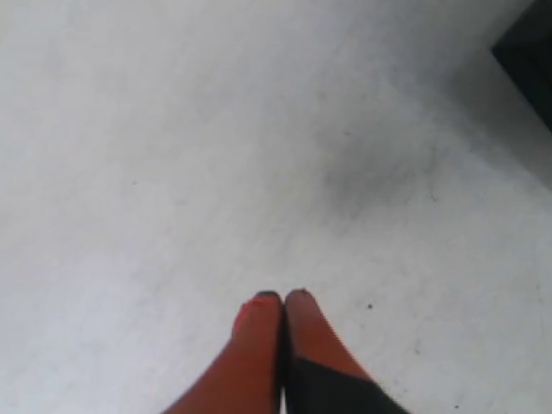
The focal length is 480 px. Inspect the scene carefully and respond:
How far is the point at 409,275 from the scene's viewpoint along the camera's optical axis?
0.562 feet

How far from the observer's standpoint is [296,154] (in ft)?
0.545

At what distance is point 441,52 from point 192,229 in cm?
10.4

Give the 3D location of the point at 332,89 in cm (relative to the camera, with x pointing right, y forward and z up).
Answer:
(1.9, 16.4, 4.0)

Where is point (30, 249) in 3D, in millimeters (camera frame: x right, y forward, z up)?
(-83, 166, -14)

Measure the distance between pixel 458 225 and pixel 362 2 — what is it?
83mm

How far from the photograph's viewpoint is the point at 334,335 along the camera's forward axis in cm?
9.5

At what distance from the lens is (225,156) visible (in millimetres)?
165

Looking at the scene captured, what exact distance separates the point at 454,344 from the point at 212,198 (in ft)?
0.327

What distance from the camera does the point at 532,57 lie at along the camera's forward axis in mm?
154

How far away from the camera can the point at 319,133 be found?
0.543 ft

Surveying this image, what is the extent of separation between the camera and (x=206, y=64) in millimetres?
162

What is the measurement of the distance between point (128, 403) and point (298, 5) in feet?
0.485

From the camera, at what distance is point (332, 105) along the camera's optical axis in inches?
6.48

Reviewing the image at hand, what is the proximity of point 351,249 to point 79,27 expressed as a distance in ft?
0.384

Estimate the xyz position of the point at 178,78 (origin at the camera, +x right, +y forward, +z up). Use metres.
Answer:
(-0.033, 0.162, 0.043)

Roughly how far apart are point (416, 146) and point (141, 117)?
94 millimetres

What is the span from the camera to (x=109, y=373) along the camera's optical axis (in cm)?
17.1
